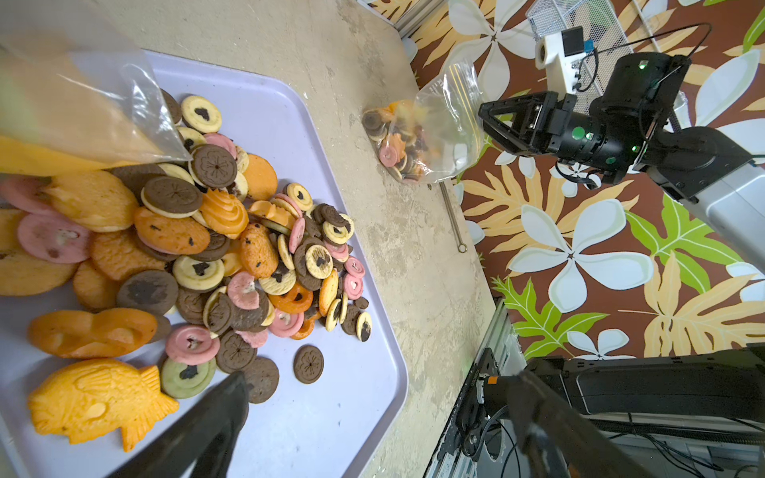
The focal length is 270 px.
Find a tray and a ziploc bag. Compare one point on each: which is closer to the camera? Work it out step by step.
Tray: pixel (314, 432), depth ≈ 23.9 cm
Ziploc bag: pixel (426, 133), depth ≈ 42.6 cm
Compare the depths: 23.9 < 42.6
Closer: tray
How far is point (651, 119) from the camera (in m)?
0.323
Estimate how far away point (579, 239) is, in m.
0.608
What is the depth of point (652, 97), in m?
0.317
